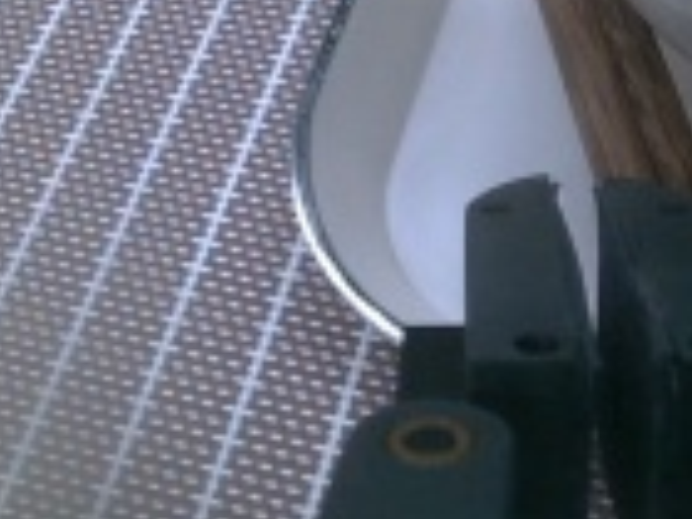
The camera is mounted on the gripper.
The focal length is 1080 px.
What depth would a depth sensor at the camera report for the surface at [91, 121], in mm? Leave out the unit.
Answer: 162
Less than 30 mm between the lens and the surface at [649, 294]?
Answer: Nope.
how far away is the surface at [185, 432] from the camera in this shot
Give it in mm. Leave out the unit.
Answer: 139
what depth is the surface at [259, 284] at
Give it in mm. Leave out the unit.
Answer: 145
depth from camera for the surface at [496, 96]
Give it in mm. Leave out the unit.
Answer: 147
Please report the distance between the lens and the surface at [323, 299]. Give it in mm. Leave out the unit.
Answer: 142
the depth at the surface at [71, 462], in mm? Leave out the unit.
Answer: 141
